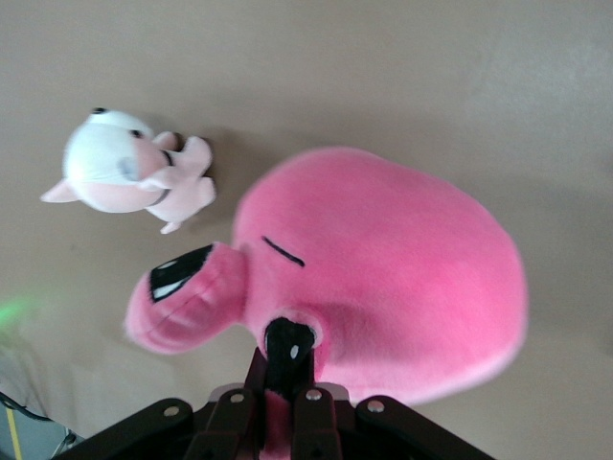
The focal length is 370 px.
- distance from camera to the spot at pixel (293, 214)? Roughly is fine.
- 18 cm
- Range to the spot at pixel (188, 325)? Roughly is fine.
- 16 cm
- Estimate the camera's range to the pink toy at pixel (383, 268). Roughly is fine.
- 17 cm
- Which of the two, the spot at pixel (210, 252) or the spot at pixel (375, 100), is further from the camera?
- The spot at pixel (375, 100)
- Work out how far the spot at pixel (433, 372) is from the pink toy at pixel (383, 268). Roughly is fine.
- 6 cm
